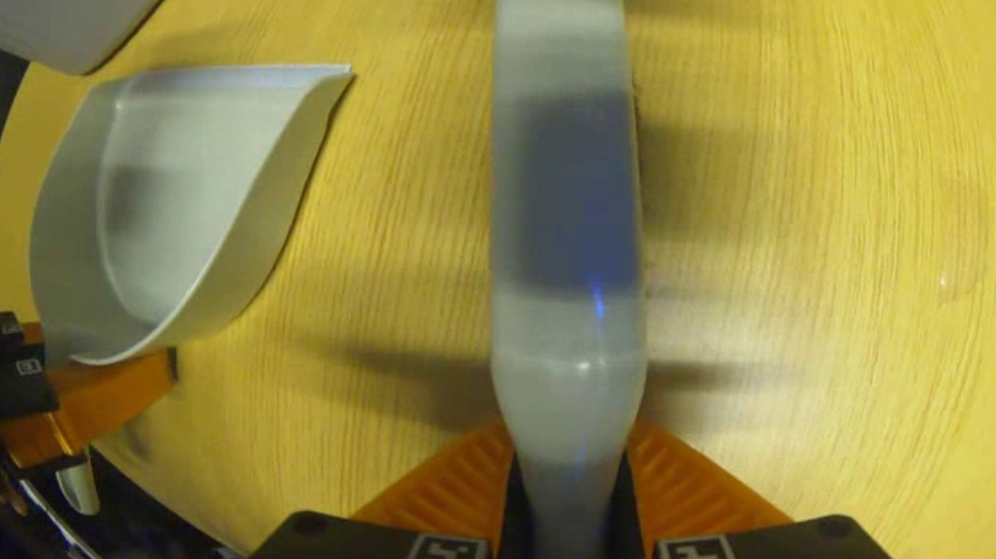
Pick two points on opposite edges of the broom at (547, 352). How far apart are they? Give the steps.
Actual size ≈ 3.5 cm
Edge pixels: (492, 354), (645, 350)
Apparent size = √((645 - 492)² + (354 - 350)²) = 153 px
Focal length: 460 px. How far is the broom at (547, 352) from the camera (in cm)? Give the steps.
Depth = focal length · actual size / apparent size = 460 · 3.5 / 153 = 10.5 cm
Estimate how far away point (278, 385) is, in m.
0.154
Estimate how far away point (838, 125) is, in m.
0.144
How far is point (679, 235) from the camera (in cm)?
14.6
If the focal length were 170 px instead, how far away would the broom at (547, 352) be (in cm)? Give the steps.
Depth = focal length · actual size / apparent size = 170 · 3.5 / 153 = 3.9 cm
